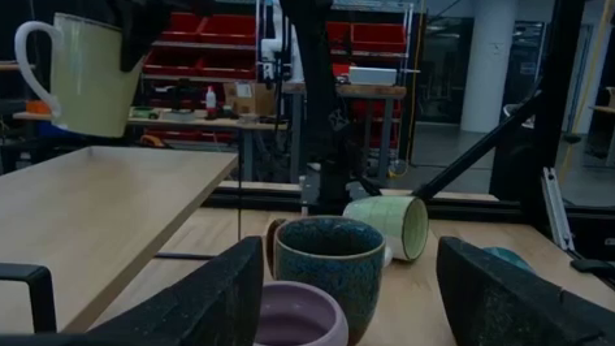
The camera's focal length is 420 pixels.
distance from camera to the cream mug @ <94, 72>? The cream mug @ <94, 72> sits 0.46 metres from the camera.
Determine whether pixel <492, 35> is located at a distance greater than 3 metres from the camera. Yes
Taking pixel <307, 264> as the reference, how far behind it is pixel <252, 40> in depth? The depth offset of pixel <252, 40> relative to pixel <307, 264> is 3.55 metres.
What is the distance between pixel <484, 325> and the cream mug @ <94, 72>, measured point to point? The cream mug @ <94, 72> lies at a distance from pixel <484, 325> of about 0.48 metres.
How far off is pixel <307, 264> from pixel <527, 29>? The straight-line distance between pixel <527, 29> and pixel <307, 264> is 5.35 metres.
